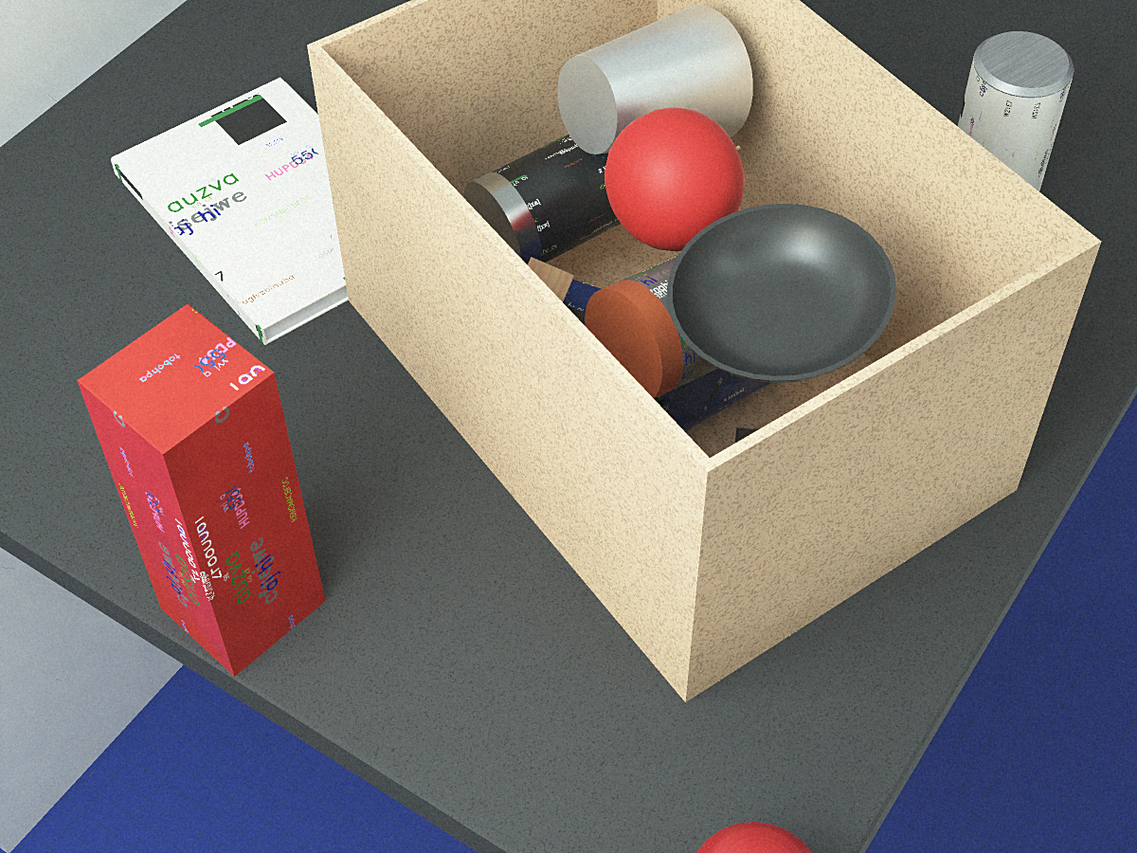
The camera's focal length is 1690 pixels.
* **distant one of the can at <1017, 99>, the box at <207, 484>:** can
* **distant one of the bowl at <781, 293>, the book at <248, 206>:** book
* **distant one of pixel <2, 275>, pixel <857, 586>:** pixel <2, 275>
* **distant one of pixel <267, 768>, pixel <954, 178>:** pixel <267, 768>
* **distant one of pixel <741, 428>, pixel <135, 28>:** pixel <135, 28>
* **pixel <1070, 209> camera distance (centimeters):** 121
